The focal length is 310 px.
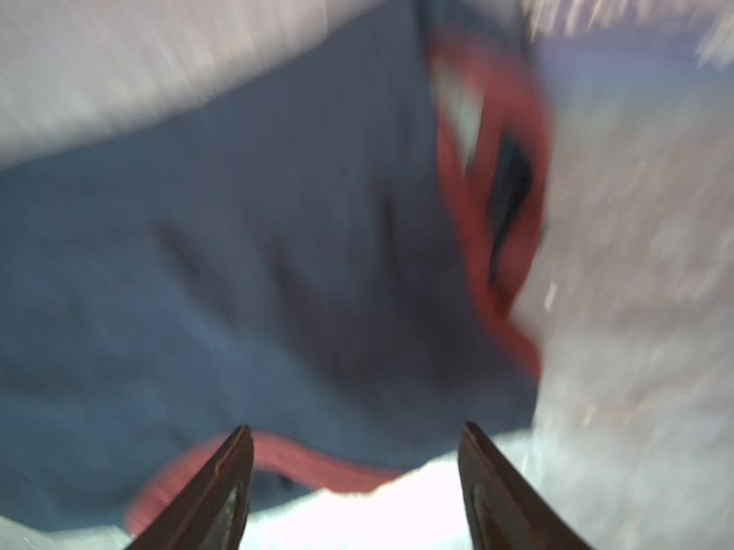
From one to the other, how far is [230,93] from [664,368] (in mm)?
331

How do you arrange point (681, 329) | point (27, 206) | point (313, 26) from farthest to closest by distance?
point (27, 206) > point (313, 26) > point (681, 329)

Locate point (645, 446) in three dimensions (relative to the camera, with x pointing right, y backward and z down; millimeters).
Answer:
(152, -180, 88)

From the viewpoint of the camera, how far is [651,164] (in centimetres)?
18.9

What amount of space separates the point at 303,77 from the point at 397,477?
0.860 feet

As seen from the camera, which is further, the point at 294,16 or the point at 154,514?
the point at 294,16

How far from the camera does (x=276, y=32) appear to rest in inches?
9.13

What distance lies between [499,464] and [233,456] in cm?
6.7

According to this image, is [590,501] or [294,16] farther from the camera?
[294,16]

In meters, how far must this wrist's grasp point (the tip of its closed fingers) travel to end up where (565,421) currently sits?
0.154

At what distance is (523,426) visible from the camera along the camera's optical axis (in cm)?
18.8

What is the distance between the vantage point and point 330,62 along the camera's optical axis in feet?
0.728

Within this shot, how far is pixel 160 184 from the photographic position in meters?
0.233

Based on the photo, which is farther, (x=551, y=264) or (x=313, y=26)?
(x=313, y=26)

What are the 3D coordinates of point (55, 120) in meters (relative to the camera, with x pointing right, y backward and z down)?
(-0.280, -0.259, -0.130)

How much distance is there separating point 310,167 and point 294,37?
10.1 cm

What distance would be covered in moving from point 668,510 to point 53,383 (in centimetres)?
38.0

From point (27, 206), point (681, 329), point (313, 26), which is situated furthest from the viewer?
point (27, 206)

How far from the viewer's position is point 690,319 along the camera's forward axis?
18.1 centimetres

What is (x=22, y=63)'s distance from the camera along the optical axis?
0.890 ft

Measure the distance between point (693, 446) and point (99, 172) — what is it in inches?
17.22

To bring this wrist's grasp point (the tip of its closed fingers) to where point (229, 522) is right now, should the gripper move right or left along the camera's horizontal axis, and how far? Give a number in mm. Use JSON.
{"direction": "left", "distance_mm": 30}

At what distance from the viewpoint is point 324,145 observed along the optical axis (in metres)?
0.215

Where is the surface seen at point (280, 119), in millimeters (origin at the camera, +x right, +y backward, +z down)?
(-65, -223, -108)

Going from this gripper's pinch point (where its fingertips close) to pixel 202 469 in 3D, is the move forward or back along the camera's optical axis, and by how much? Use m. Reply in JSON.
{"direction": "back", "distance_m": 0.021}

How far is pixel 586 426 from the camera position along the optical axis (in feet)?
0.606

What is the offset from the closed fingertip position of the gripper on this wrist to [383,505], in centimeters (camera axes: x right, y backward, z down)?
(1.5, -10.2, 8.7)
